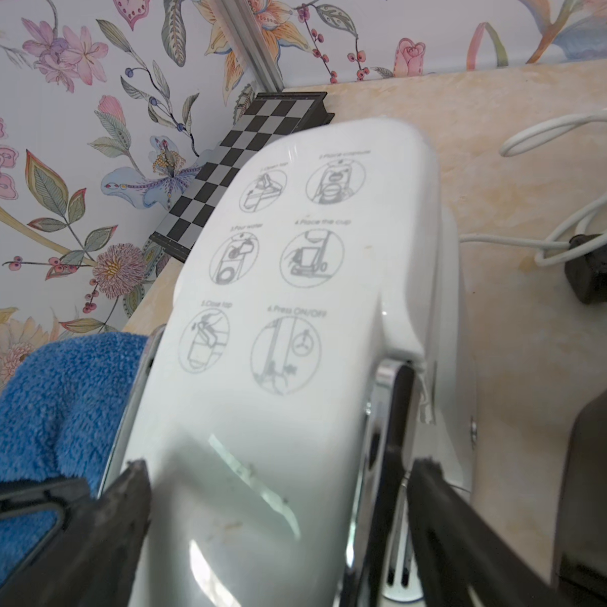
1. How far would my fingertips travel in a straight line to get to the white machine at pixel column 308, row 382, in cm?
2.9 cm.
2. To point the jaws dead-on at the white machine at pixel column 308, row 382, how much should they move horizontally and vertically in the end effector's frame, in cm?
0.7 cm to the right, 2.7 cm up.
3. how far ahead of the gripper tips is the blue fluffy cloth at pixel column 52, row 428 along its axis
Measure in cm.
2.0 cm.
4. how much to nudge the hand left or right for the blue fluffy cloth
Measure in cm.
7.8 cm to the left.
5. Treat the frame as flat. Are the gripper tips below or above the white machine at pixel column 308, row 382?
Below.
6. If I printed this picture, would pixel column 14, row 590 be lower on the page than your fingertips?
Yes.
